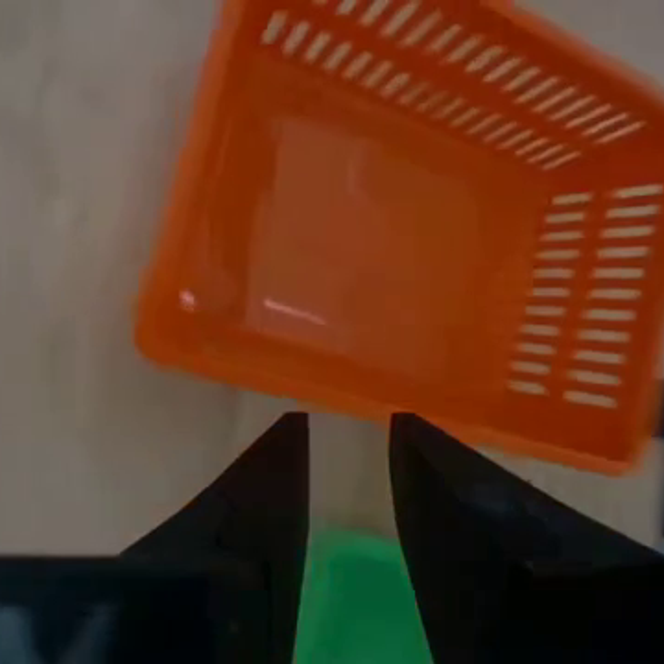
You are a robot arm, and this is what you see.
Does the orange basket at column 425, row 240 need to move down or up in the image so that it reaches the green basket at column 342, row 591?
Down

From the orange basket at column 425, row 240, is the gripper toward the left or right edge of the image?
Left

